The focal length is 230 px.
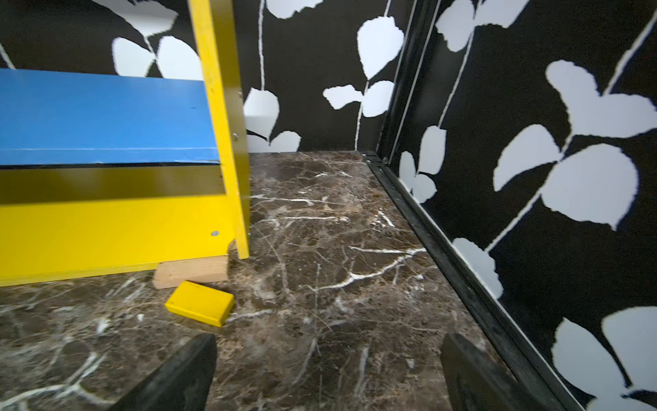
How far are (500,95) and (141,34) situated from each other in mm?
557

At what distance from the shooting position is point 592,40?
0.241m

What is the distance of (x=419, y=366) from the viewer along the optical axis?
23.0 centimetres

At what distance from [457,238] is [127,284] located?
1.611 feet

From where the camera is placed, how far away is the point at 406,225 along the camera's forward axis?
0.382 metres

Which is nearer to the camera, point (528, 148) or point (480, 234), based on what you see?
point (528, 148)

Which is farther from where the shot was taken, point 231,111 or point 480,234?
point 480,234

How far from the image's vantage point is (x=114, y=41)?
36.2 cm

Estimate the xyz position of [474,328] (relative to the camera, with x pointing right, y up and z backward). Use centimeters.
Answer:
(17.2, -12.6, -26.6)

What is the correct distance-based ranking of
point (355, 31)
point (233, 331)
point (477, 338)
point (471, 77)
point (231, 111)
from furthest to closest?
point (355, 31) > point (471, 77) > point (477, 338) > point (233, 331) > point (231, 111)

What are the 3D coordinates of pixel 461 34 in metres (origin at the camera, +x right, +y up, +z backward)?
(0.227, 0.275, -0.383)

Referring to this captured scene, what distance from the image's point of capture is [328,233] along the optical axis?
0.346 m

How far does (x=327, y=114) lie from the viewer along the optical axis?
521 millimetres

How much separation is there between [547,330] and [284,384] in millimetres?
337

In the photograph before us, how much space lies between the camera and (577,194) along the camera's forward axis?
0.862 ft

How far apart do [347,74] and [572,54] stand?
13.21 inches

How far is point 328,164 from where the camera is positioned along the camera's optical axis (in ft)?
1.616

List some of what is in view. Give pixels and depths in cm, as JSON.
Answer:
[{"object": "wooden block", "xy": [192, 272], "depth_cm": 26.0}]
